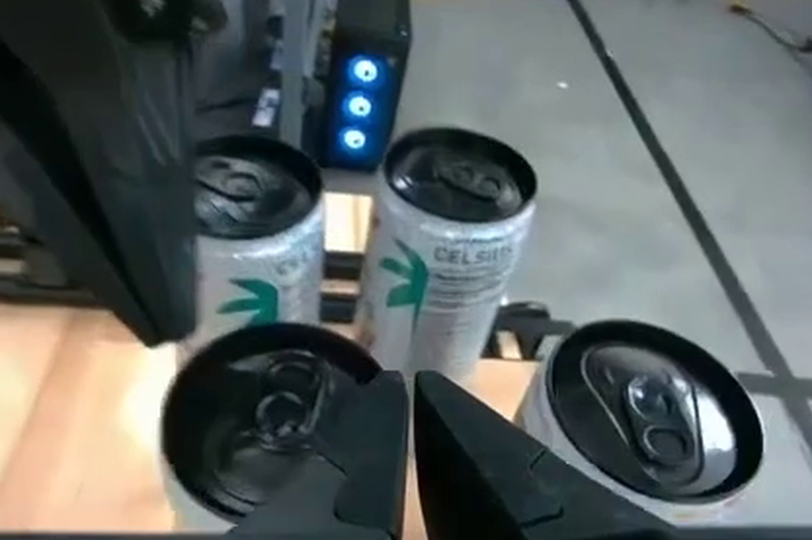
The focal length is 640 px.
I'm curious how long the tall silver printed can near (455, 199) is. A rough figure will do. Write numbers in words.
Ninety-three millimetres
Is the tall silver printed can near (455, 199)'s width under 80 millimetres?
Yes
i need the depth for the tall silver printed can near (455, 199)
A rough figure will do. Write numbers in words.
Two hundred nine millimetres
